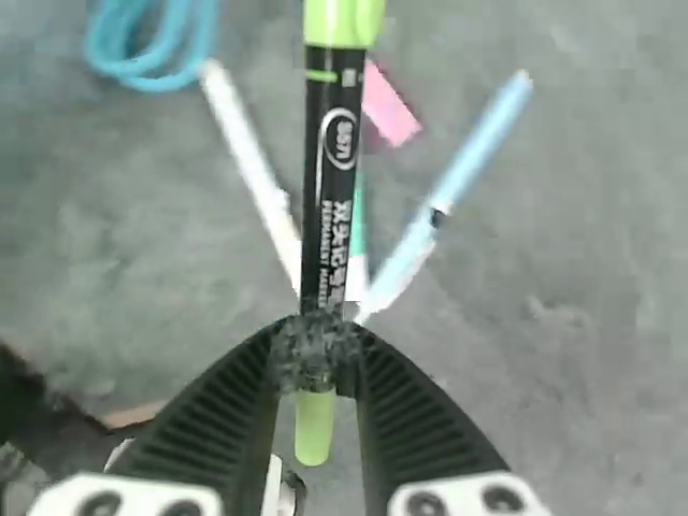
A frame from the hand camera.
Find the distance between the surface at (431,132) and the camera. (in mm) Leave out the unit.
234
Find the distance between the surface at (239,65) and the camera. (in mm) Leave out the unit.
222
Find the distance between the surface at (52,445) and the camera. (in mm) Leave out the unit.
255
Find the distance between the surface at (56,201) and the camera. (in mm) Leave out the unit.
231
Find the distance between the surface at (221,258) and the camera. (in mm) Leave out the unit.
242
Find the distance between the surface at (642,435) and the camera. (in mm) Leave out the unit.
280
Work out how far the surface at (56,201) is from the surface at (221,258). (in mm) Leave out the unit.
81
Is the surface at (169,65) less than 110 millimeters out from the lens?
No.
